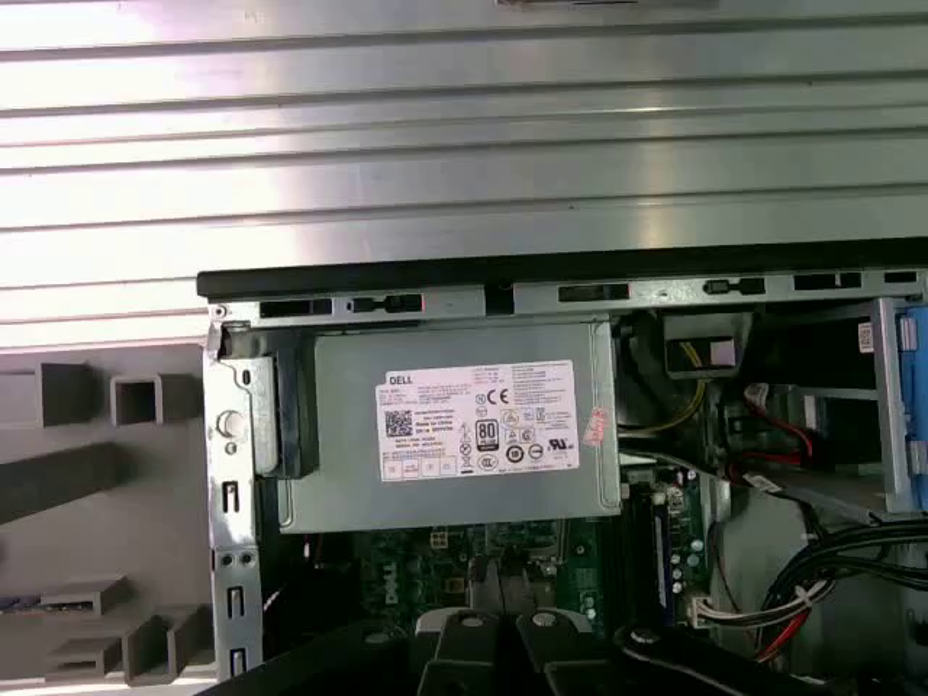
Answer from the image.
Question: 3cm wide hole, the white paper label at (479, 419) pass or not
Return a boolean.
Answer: False

